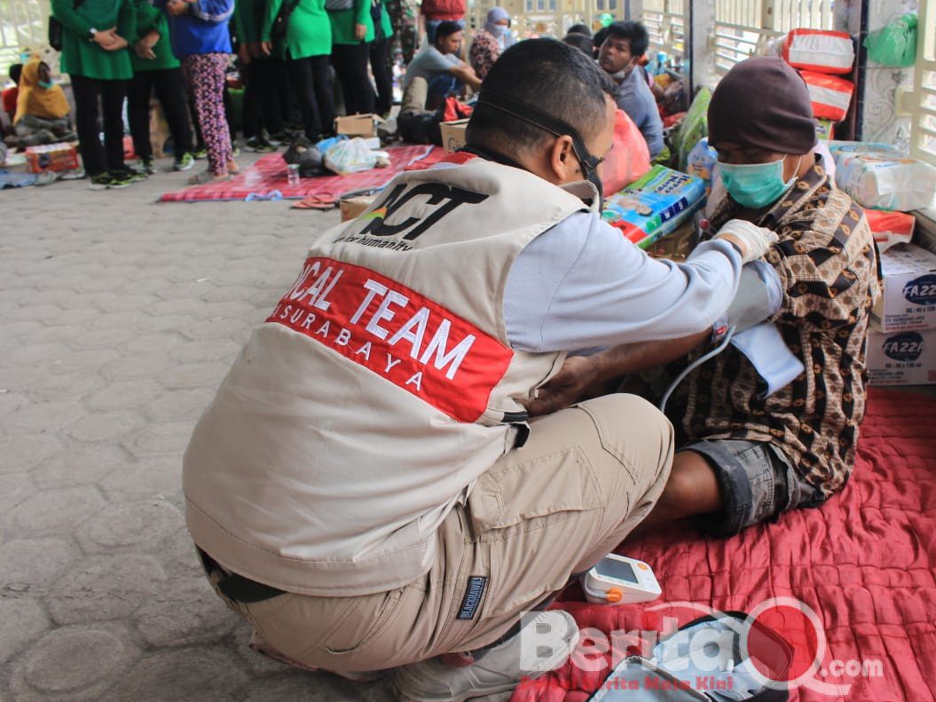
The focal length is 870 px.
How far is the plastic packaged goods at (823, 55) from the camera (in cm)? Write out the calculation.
Endpoints: (782, 45), (855, 56)
Physical span ≈ 30.5 cm
Apparent span = √((855 − 782)² + (56 − 45)²) = 74 px
Distance = focal length × physical span ÷ apparent span = 870 × 30.5 ÷ 74 = 358.6 cm
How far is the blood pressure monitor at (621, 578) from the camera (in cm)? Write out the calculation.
Endpoints: (581, 586), (660, 586)
Physical span ≈ 18.0 cm
Apparent span = 660 − 581 = 79 px
Distance = focal length × physical span ÷ apparent span = 870 × 18.0 ÷ 79 = 198.2 cm
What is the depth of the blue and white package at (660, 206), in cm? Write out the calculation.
Endpoints: (620, 230), (698, 177)
Physical span ≈ 32.4 cm
Apparent span = √((698 − 620)² + (230 − 177)²) = 94 px
Distance = focal length × physical span ÷ apparent span = 870 × 32.4 ÷ 94 = 299.9 cm
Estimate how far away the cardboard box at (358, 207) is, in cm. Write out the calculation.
Endpoints: (339, 205), (376, 196)
Physical span ≈ 17.4 cm
Apparent span = √((376 − 339)² + (205 − 196)²) = 38 px
Distance = focal length × physical span ÷ apparent span = 870 × 17.4 ÷ 38 = 398.4 cm
